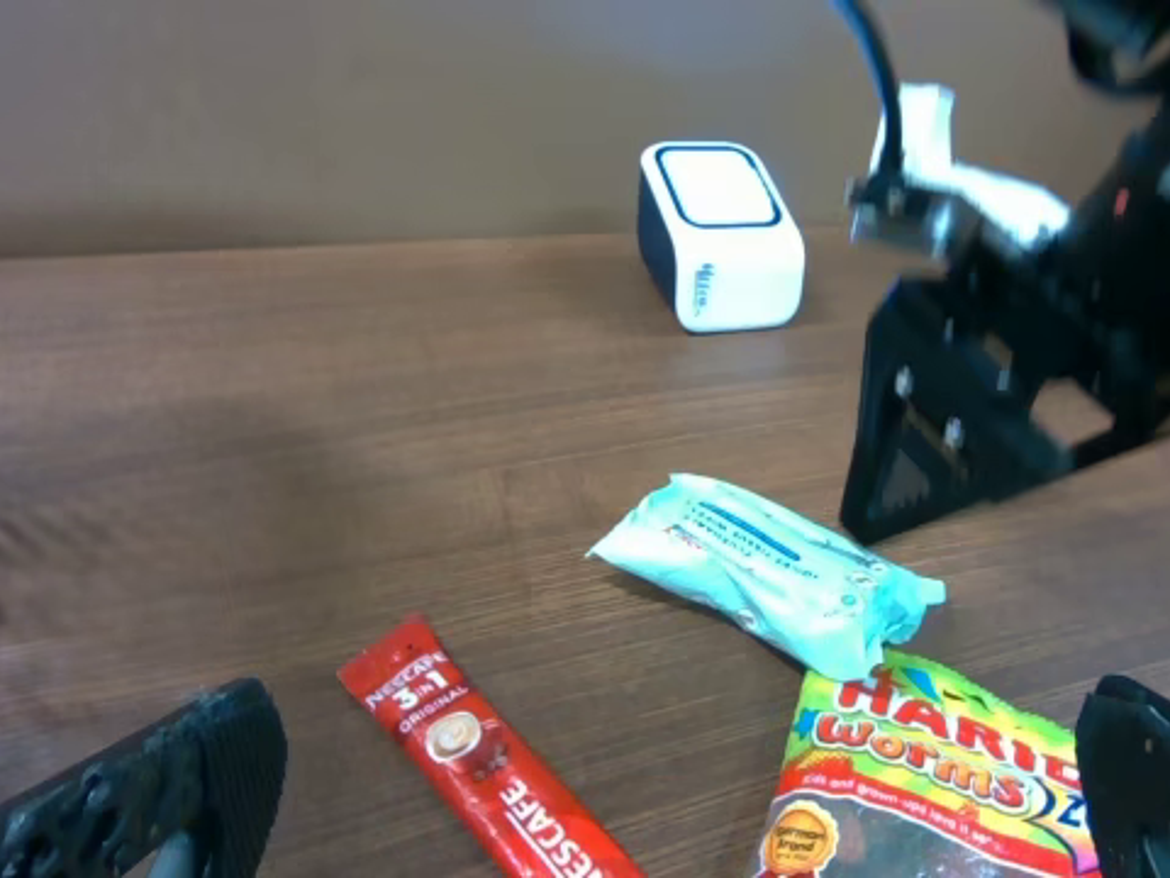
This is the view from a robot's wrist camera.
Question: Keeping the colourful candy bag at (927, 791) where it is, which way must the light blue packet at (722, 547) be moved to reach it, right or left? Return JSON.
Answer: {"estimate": "right"}

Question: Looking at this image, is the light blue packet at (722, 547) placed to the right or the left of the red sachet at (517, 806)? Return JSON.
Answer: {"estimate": "right"}

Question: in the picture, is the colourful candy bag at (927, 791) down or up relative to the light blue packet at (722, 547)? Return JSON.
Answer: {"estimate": "down"}

